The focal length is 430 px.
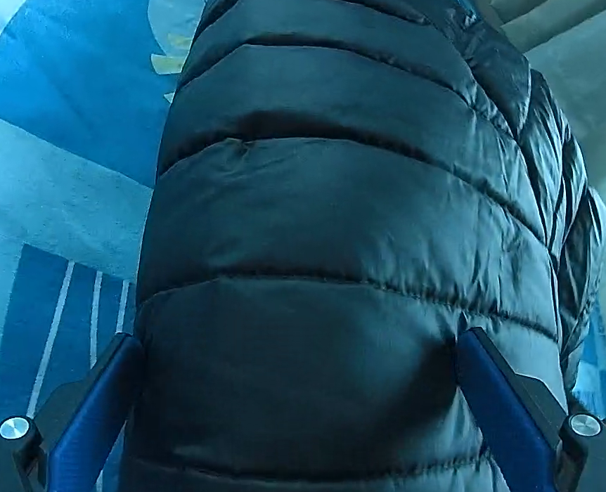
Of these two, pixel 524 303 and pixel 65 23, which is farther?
pixel 65 23

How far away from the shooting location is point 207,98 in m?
0.135

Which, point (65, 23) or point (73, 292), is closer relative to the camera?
point (73, 292)

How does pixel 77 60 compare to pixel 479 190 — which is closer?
pixel 479 190

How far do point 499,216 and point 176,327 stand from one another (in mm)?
106

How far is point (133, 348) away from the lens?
102mm

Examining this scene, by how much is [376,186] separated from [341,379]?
2.05 inches

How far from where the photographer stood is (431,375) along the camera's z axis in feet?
0.341

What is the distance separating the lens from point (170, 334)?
0.348ft

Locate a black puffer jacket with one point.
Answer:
(337, 188)

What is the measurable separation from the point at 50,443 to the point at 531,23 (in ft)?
3.421

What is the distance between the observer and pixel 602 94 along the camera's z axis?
62.9 cm

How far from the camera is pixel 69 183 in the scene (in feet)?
0.450

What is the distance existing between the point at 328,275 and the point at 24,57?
14.6 cm

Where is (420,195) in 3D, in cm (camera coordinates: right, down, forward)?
(3.4, -1.4, 11.9)

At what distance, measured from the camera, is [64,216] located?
13.2 cm

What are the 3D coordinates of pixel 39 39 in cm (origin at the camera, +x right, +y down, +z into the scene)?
(-11.0, -8.4, 13.9)

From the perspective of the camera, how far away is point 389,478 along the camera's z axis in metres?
0.090
